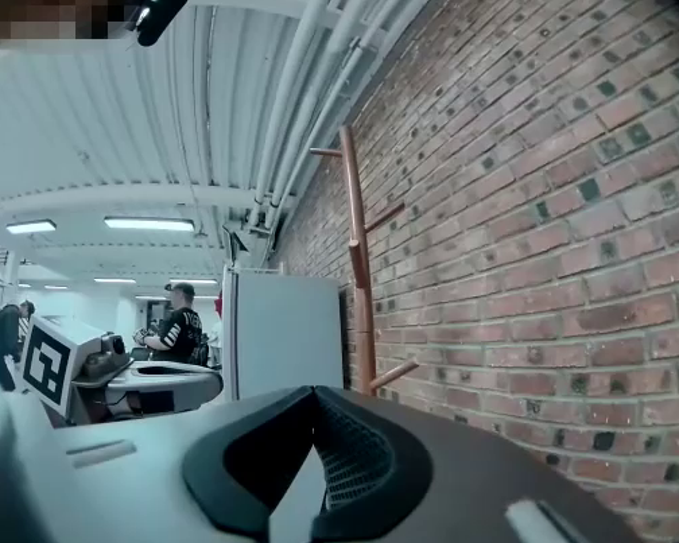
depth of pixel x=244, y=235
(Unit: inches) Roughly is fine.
105
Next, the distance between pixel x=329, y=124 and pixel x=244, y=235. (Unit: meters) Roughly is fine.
1.95
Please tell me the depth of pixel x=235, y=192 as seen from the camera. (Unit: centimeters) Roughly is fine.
215
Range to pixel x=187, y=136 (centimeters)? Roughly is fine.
137
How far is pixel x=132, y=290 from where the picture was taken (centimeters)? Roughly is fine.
309
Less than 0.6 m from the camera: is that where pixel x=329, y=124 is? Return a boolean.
False
